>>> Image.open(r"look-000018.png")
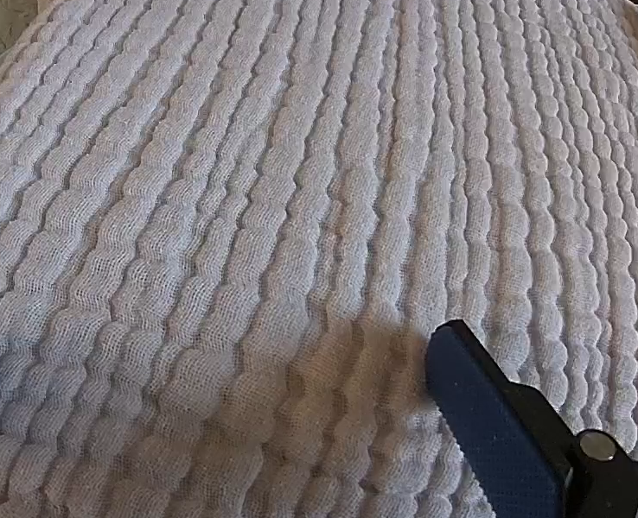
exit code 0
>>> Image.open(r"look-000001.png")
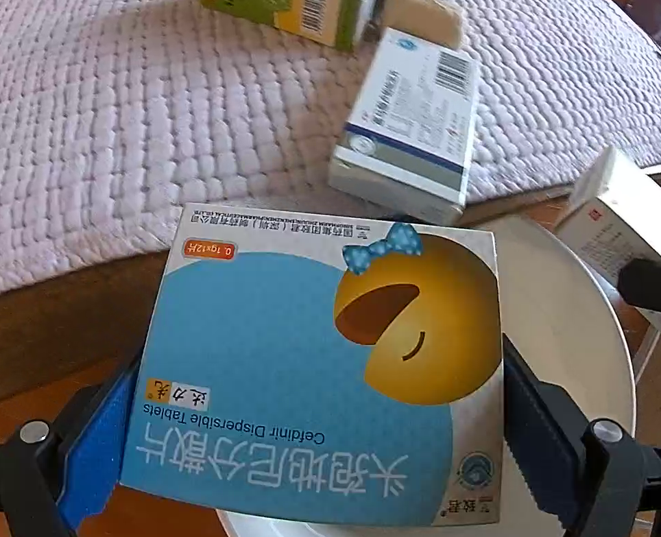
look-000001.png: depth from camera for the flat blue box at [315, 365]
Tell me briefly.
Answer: About 9.7 centimetres from the camera.
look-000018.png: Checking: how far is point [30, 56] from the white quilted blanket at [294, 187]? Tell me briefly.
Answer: roughly 10.2 centimetres
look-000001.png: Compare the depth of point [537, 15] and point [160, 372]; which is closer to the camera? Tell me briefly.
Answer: Point [160, 372], it seems.
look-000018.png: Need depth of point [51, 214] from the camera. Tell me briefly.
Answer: 12.8 centimetres or so.
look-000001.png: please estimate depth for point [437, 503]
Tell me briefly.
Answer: Maybe 8.3 centimetres.
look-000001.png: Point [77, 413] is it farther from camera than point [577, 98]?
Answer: Nope
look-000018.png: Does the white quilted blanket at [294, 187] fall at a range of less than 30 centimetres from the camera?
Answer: Yep
